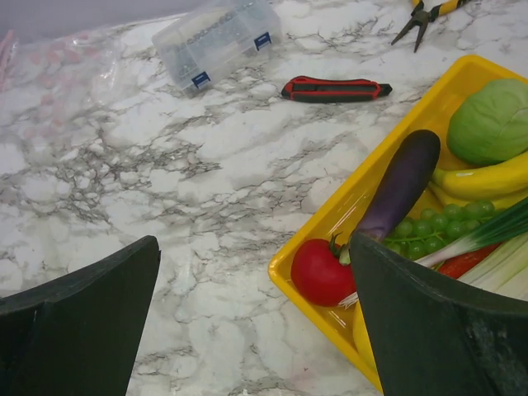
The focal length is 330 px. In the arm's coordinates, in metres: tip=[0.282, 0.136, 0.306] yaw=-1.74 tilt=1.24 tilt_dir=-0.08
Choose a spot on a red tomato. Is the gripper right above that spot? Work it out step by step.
Red tomato: pixel (322, 272)
Going straight down, the gripper lands at: (311, 287)
Gap right in the picture ~ 0.013 m
Gap up in the picture ~ 0.014 m
Picture right, in the arm's axes = (cos(yaw), sin(yaw)) = (cos(-1.74), sin(-1.74)) = (-0.168, -0.986)
Picture up, in the arm's axes = (-sin(yaw), cos(yaw)) = (0.986, -0.168)
Move = gap right * picture right + gap up * picture up = 0.013 * (-0.168, -0.986) + 0.014 * (0.986, -0.168) = (0.012, -0.015) m
Target = tip + move = (0.282, 0.136) + (0.012, -0.015) = (0.294, 0.121) m
Distance to move = sqrt(0.012**2 + (-0.015)**2) = 0.019 m
Lined up (within 0.02 m)? 0.019 < 0.02, so yes
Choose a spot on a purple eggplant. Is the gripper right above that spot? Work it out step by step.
Purple eggplant: pixel (400, 186)
Going straight down, the gripper lands at: (311, 287)
Gap right in the picture ~ 0.105 m
Gap up in the picture ~ 0.107 m
Picture right, in the arm's axes = (cos(yaw), sin(yaw)) = (cos(-1.74), sin(-1.74)) = (-0.168, -0.986)
Picture up, in the arm's axes = (-sin(yaw), cos(yaw)) = (0.986, -0.168)
Move = gap right * picture right + gap up * picture up = 0.105 * (-0.168, -0.986) + 0.107 * (0.986, -0.168) = (0.088, -0.122) m
Target = tip + move = (0.282, 0.136) + (0.088, -0.122) = (0.370, 0.014) m
Distance to move = sqrt(0.088**2 + (-0.122)**2) = 0.150 m
Lined up (within 0.02 m)? 0.150 >= 0.02, so no
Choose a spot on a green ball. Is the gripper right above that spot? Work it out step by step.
Green ball: pixel (491, 122)
Going straight down, the gripper lands at: (311, 287)
Gap right in the picture ~ 0.201 m
Gap up in the picture ~ 0.159 m
Picture right, in the arm's axes = (cos(yaw), sin(yaw)) = (cos(-1.74), sin(-1.74)) = (-0.168, -0.986)
Picture up, in the arm's axes = (-sin(yaw), cos(yaw)) = (0.986, -0.168)
Move = gap right * picture right + gap up * picture up = 0.201 * (-0.168, -0.986) + 0.159 * (0.986, -0.168) = (0.123, -0.225) m
Target = tip + move = (0.282, 0.136) + (0.123, -0.225) = (0.405, -0.089) m
Distance to move = sqrt(0.123**2 + (-0.225)**2) = 0.256 m
Lined up (within 0.02 m)? 0.256 >= 0.02, so no
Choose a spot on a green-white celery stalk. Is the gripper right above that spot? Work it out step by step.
Green-white celery stalk: pixel (487, 239)
Going straight down, the gripper lands at: (311, 287)
Gap right in the picture ~ 0.182 m
Gap up in the picture ~ 0.041 m
Picture right, in the arm's axes = (cos(yaw), sin(yaw)) = (cos(-1.74), sin(-1.74)) = (-0.168, -0.986)
Picture up, in the arm's axes = (-sin(yaw), cos(yaw)) = (0.986, -0.168)
Move = gap right * picture right + gap up * picture up = 0.182 * (-0.168, -0.986) + 0.041 * (0.986, -0.168) = (0.010, -0.186) m
Target = tip + move = (0.282, 0.136) + (0.010, -0.186) = (0.292, -0.050) m
Distance to move = sqrt(0.010**2 + (-0.186)**2) = 0.186 m
Lined up (within 0.02 m)? 0.186 >= 0.02, so no
